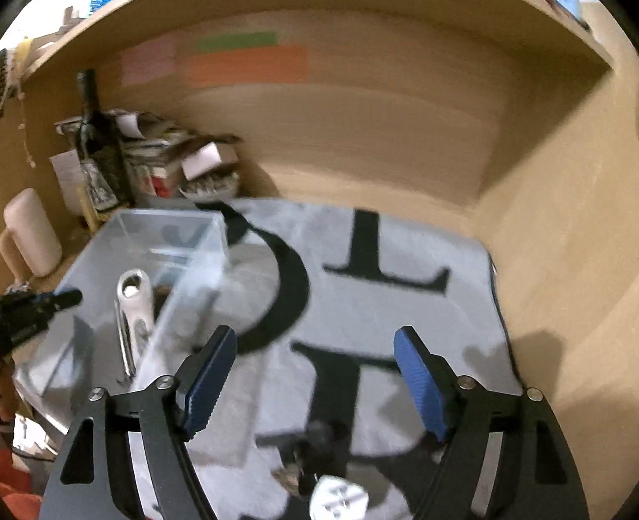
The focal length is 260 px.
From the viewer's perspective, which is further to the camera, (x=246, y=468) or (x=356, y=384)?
(x=356, y=384)

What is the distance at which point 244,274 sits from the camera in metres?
0.305

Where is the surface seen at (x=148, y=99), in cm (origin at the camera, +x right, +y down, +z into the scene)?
(-32.9, -31.6, 34.5)

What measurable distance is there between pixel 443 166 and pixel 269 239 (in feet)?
0.993

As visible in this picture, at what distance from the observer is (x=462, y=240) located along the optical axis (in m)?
0.359

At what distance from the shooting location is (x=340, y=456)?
166 mm

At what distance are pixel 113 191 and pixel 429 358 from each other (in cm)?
42.6

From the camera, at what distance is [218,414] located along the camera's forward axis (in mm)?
183

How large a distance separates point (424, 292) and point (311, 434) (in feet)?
0.702

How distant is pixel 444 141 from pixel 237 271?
0.363 m

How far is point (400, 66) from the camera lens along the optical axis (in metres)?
0.282

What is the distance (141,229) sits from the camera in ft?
0.901

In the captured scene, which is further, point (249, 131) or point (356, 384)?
point (249, 131)

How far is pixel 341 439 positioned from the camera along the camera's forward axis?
177 mm

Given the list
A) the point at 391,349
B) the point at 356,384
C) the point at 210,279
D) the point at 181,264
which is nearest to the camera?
the point at 356,384

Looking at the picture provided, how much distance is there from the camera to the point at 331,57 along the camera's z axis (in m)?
0.291

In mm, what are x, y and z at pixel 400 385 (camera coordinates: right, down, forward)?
(78, 118, 216)
